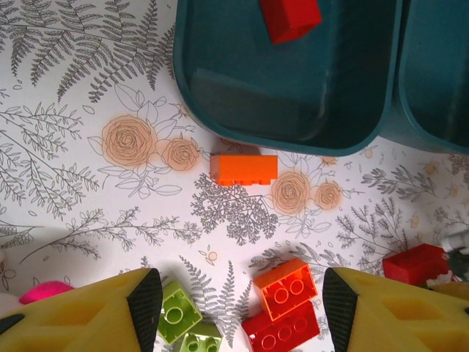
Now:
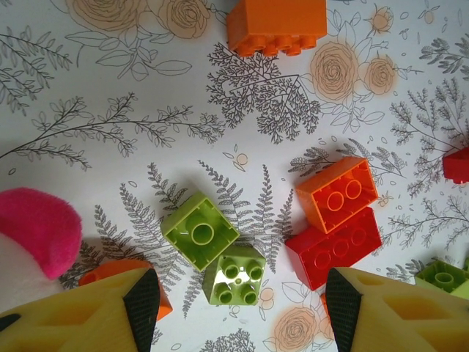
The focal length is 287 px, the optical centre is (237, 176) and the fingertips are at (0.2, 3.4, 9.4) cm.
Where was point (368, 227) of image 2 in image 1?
[308, 318]
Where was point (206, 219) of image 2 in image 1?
[178, 304]
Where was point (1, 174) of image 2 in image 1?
[38, 259]
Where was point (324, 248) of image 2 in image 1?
[271, 332]
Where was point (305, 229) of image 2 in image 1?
[259, 314]
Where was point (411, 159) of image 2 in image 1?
[354, 260]
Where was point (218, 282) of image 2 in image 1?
out of view
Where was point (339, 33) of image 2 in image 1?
[295, 165]
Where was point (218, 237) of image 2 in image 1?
[186, 318]
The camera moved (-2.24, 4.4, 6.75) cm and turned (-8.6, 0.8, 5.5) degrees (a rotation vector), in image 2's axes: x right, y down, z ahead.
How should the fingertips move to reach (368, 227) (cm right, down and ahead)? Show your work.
Match in image 1: (308, 318)
Lens distortion: small
Without the rotation = (308, 318) rotated by (8.6, -0.8, -5.5) degrees = (310, 261)
Disparity in x = 310 - 368 = -58 px
Pixels from centre = 310 - 237 = 73 px
Depth = (focal length × move right - pixels from centre × move ahead) / disparity = (287 × (-2.24) - 73 × 6.75) / (-58) = (-642.88 - 492.75) / (-58) = -1135.63 / (-58) = 19.6 cm
Right of the camera = (x - centre x) × depth / focal length = (368 - 237) × 19.6 / 287 = 8.9 cm
Down from the camera = (y - centre y) × depth / focal length = (227 - 176) × 19.6 / 287 = 3.5 cm
Offset = (right, down, depth) - fingertips = (8.9, 3.5, 19.6) - (0.2, 3.4, 9.4) = (8.7, 0.1, 10.2) cm
Would closing now pinch that exact spot? no
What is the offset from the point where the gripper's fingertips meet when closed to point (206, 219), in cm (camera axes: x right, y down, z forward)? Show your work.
Match in image 1: (178, 304)
Lens distortion: small
Without the rotation = (178, 304) rotated by (8.6, -0.8, -5.5) degrees = (187, 260)
Disparity in y = 260 - 219 = 41 px
Pixels from centre = 260 - 176 = 84 px
Depth = (focal length × move down - pixels from centre × move ahead) / disparity = (287 × 4.4 - 84 × 6.75) / 41 = (1262.8 - 567) / 41 = 695.8 / 41 = 17.0 cm
Right of the camera = (x - centre x) × depth / focal length = (206 - 237) × 17.0 / 287 = -1.8 cm
Down from the camera = (y - centre y) × depth / focal length = (219 - 176) × 17.0 / 287 = 2.5 cm
Offset = (right, down, depth) - fingertips = (-1.8, 2.5, 17.0) - (0.2, 3.4, 9.4) = (-2.0, -0.9, 7.6) cm
Would closing now pinch that exact spot? no
